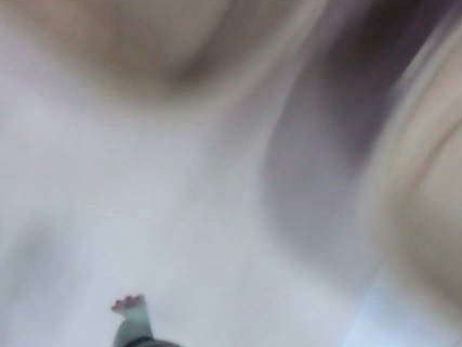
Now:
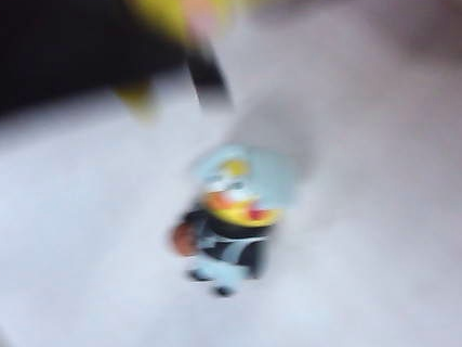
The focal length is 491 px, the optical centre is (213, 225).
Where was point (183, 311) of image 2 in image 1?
out of view
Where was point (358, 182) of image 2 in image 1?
[43, 250]
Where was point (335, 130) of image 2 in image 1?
[12, 197]
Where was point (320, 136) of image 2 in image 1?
out of view
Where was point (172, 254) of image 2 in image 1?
out of view
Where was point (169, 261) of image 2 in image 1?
out of view
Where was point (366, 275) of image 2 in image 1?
[65, 343]
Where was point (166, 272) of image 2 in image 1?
out of view
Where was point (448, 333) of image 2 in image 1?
out of view
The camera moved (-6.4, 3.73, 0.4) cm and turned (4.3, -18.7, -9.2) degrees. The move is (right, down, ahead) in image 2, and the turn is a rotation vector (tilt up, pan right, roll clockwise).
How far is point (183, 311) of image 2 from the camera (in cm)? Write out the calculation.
Same point in image 1: out of view, so can't triangulate
Estimated depth ≈ 22.6 cm
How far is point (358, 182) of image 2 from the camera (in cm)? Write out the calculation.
Same point in image 1: (43, 250)
Lens distortion: small
Without the rotation = (43, 250) rotated by (-4.3, 18.7, 9.2) degrees = (204, 271)
Shift in x = 204 - 358 = -154 px
Pixels from centre = 204 - 213 = -9 px
Depth = (focal length × move right - pixels from centre × move ahead) / shift = (491 × (-6.4) - (-9) × 0.4) / (-154) = (-3142.4 - (-3.6)) / (-154) = -3138.8 / (-154) = 20.4 cm
